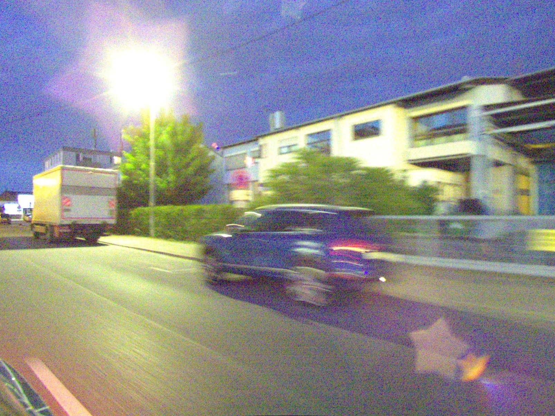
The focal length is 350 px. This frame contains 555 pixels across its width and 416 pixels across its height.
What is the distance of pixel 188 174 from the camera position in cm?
2307

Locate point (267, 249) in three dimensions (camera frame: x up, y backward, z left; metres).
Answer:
(-0.75, -6.47, 0.18)

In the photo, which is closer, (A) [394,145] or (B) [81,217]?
(B) [81,217]

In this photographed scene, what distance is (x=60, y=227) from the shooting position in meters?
18.0

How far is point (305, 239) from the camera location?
587 cm

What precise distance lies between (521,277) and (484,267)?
2.60 ft

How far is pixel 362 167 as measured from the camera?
37.7 feet

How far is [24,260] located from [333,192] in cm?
974

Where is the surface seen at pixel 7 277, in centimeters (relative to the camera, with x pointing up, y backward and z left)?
(-153, -803, 611)

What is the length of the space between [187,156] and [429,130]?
16281 mm

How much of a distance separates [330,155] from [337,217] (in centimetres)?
619

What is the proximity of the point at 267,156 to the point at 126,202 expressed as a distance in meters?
12.2

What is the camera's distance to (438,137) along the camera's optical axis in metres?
21.6

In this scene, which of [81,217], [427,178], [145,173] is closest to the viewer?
[81,217]

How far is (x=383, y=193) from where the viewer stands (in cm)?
1122

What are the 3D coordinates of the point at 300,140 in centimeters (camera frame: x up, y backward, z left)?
(534, -2822, -188)

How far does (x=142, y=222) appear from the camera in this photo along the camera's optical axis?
22672mm

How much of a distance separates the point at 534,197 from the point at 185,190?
27530 mm

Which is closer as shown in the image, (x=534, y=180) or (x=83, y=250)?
(x=83, y=250)

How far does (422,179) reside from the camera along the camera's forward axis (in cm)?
2080

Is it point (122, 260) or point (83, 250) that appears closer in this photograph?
point (122, 260)

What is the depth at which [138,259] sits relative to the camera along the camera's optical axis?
11.7m

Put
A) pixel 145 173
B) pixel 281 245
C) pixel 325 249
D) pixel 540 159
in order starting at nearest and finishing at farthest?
pixel 325 249
pixel 281 245
pixel 145 173
pixel 540 159
